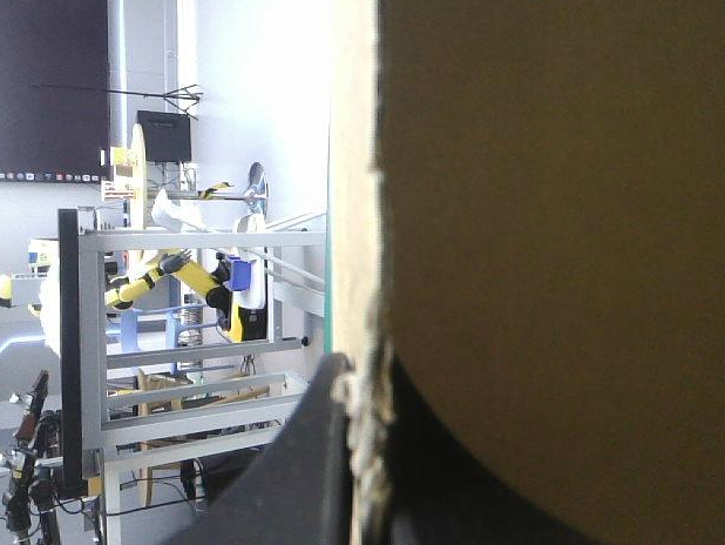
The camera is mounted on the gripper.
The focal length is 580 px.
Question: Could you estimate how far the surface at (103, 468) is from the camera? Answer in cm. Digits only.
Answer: 175.9

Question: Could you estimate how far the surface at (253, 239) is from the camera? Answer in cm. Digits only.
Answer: 196.8

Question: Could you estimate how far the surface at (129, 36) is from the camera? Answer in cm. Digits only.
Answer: 455.9

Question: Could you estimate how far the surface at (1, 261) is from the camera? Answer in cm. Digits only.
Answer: 433.3

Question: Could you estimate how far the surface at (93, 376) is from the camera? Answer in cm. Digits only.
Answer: 161.9

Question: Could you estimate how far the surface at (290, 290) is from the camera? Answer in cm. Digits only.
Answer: 298.0

